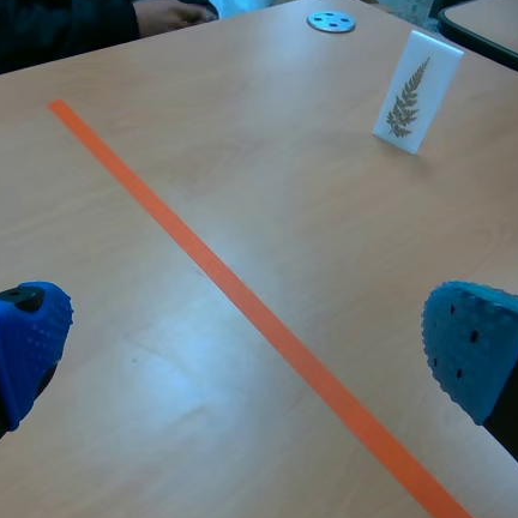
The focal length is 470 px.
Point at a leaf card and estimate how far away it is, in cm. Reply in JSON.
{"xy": [413, 92], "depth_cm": 48.7}
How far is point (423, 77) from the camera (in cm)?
47.2
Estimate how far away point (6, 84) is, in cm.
56.8
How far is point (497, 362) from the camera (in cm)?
8.6
